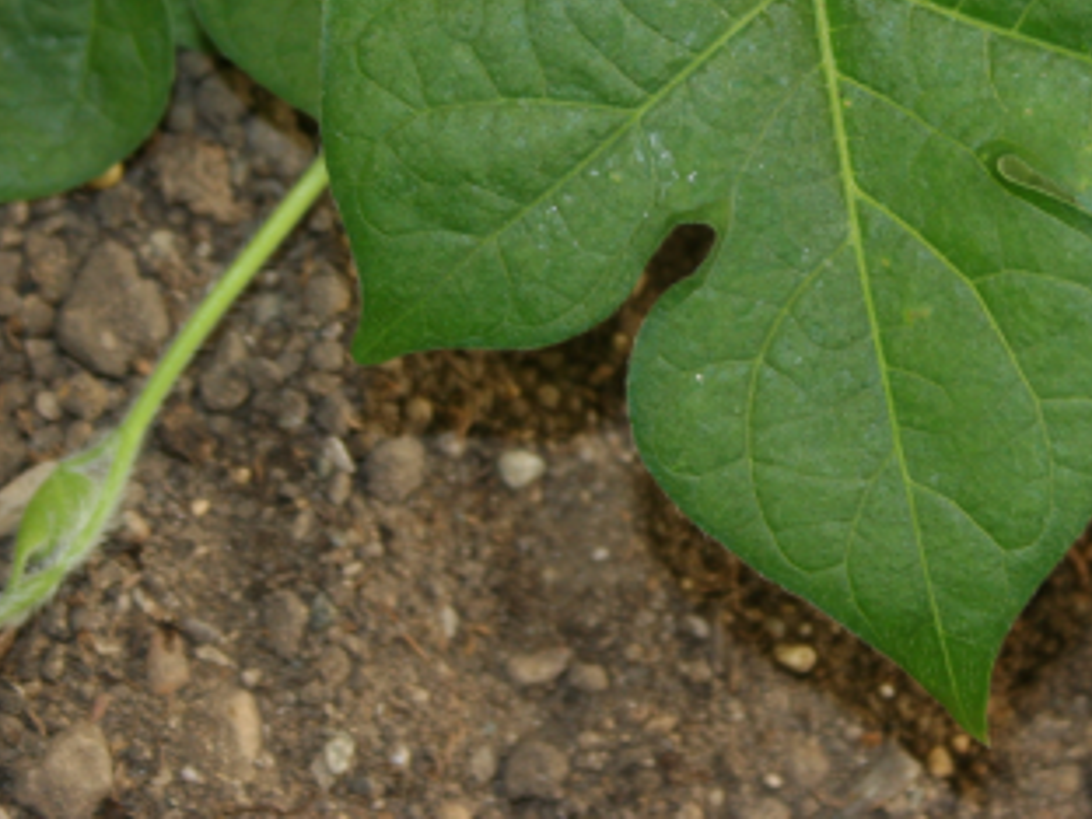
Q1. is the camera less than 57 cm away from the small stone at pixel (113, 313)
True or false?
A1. true

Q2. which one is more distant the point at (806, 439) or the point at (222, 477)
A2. point at (222, 477)

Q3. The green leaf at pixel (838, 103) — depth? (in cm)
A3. 21.7

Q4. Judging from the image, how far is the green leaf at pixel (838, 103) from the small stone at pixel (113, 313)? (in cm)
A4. 7.1

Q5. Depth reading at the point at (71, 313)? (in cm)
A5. 24.5

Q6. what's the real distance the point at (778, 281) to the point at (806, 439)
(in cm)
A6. 1.2

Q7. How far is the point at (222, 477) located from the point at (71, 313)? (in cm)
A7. 1.9

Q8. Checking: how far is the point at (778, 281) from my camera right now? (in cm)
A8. 21.4

